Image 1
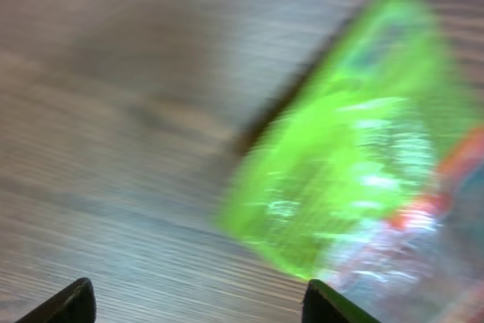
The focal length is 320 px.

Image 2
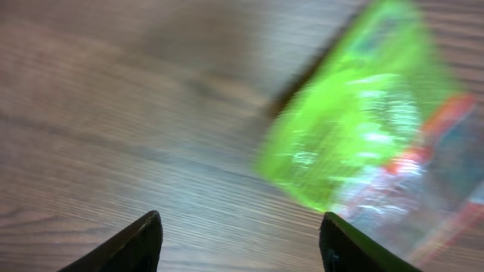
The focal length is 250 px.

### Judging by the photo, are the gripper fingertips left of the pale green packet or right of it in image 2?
Left.

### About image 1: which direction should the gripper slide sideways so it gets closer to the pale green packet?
Right.

